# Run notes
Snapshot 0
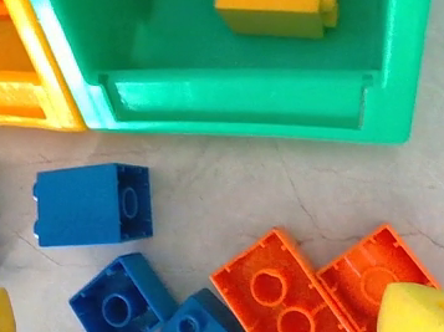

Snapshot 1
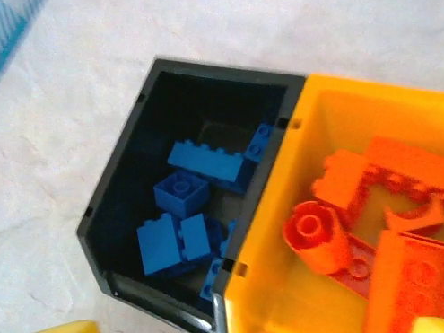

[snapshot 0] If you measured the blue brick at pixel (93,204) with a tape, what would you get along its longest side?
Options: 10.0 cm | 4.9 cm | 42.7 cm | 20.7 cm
4.9 cm
